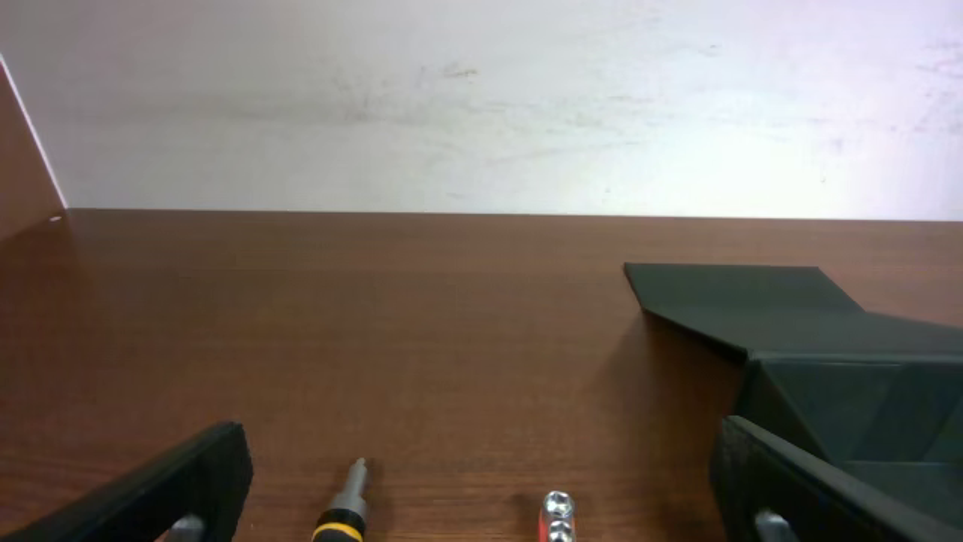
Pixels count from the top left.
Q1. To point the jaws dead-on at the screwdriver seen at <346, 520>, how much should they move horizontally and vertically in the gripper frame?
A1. Left by 6.7 centimetres and down by 14.4 centimetres

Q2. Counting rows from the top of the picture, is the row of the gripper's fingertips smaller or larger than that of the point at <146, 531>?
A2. Smaller

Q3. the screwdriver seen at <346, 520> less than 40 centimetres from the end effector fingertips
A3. Yes

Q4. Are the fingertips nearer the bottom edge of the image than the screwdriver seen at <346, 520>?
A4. No

